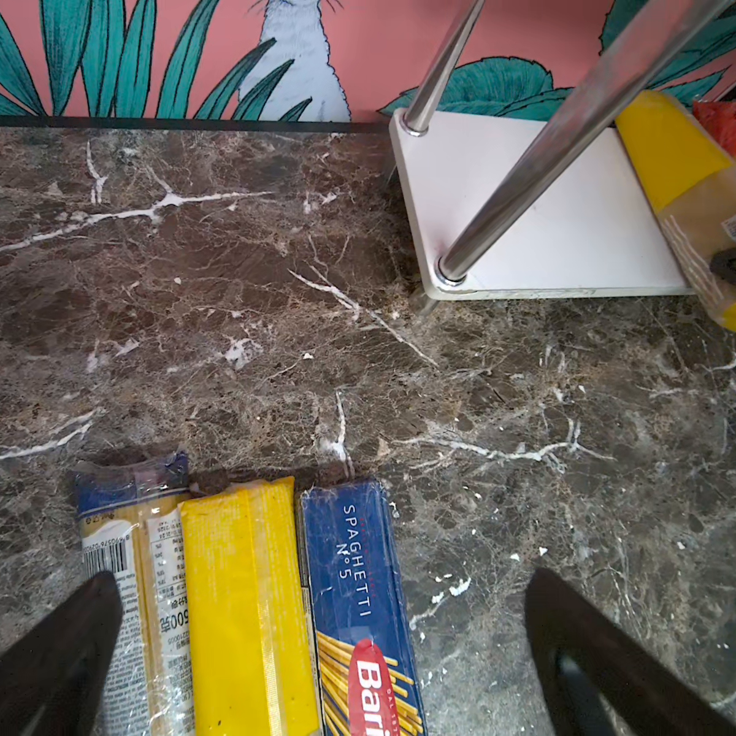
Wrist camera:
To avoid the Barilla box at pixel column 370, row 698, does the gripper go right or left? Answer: Left.
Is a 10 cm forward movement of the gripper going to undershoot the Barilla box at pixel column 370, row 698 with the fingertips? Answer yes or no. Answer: No.
